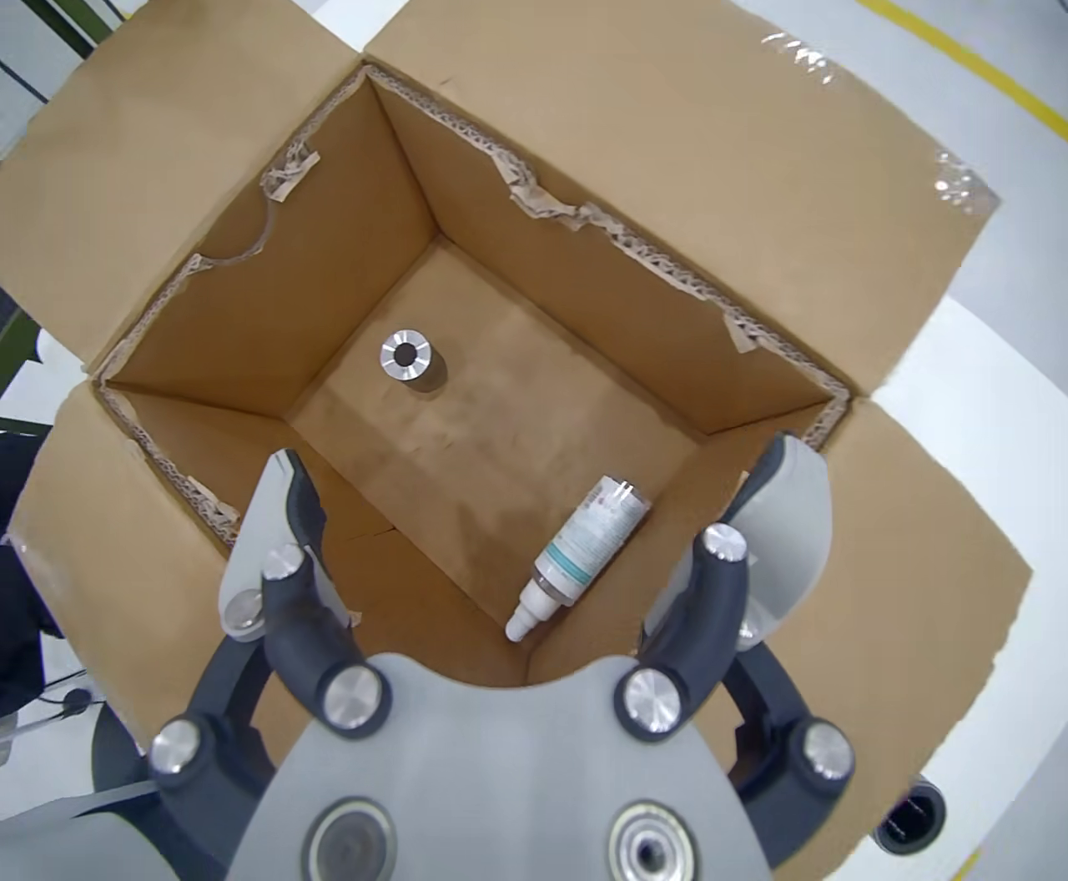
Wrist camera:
The bottle at column 593, row 535 is approximately 0.04 metres in width.
Along the camera's viewing axis, the bottle at column 593, row 535 is 0.28 metres out.
The actual length of the bottle at column 593, row 535 is close to 0.15 metres.
